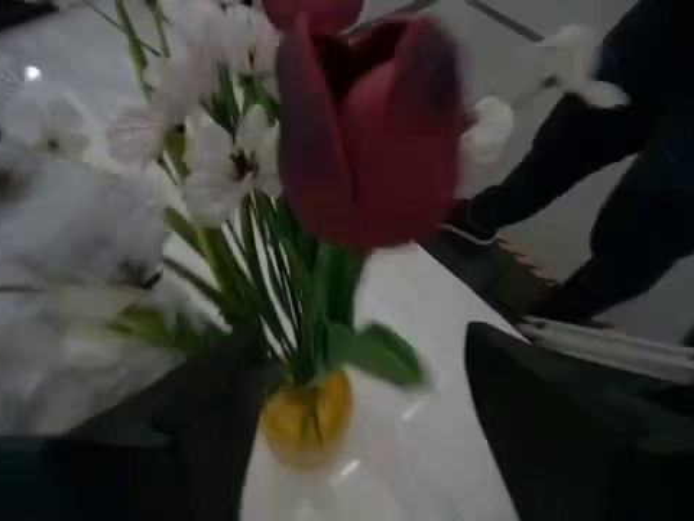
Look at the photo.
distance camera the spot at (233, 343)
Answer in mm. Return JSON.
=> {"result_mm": 89}
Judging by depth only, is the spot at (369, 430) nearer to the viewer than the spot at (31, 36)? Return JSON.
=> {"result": true}
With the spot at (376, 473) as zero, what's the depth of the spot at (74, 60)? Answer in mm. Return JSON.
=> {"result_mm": 257}
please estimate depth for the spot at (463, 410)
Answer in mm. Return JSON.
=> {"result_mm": 380}
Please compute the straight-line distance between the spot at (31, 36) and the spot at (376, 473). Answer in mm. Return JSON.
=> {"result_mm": 718}
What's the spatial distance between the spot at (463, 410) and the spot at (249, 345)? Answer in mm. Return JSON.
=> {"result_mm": 327}
